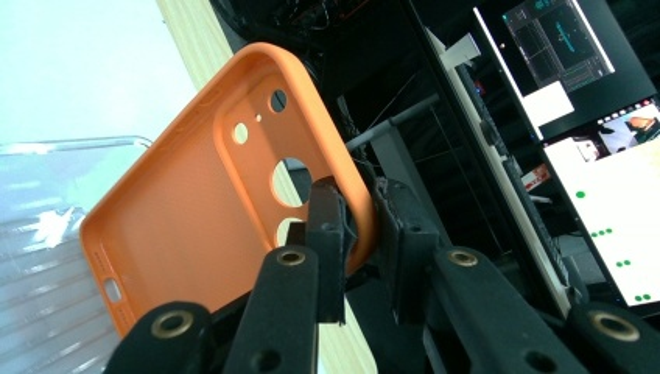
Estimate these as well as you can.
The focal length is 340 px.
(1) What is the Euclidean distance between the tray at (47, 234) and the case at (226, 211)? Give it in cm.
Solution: The tray at (47, 234) and the case at (226, 211) are 11.2 centimeters apart.
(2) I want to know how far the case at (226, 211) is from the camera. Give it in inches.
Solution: The estimated depth of the case at (226, 211) from the camera is 4.8 inches.
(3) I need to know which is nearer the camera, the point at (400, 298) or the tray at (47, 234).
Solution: Looking at the point at (400, 298) and the tray at (47, 234), the camera sits closer to the point at (400, 298).
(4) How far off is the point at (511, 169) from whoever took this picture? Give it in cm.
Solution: The point at (511, 169) has a depth from the camera of 118.9 centimeters.
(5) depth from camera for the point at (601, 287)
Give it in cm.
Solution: The point at (601, 287) appears at a camera distance of 127.5 centimeters.
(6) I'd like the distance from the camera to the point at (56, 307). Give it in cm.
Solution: In this image, the depth of the point at (56, 307) is roughly 15.8 centimeters.
